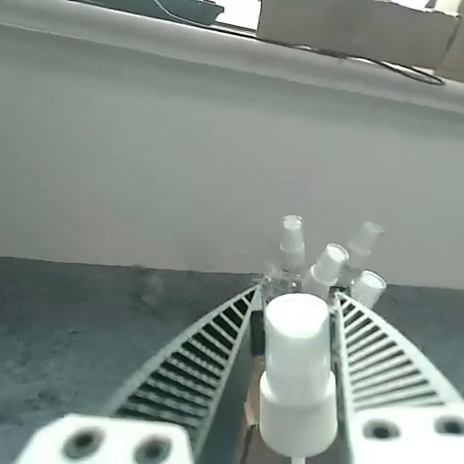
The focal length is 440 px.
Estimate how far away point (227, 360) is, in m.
0.099
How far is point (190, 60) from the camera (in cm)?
38.4
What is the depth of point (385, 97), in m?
0.403
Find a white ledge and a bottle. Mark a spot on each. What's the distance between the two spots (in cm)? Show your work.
White ledge: at (81, 21), depth ≈ 35.7 cm
Bottle: at (362, 242), depth ≈ 36.9 cm
Gap across the image ≈ 29.4 cm
Depth gap = 36.9 − 35.7 = 1.2 cm
Total distance = √(gap across the image² + depth gap²) = √(29.4² + 1.2²) = 29.4 cm
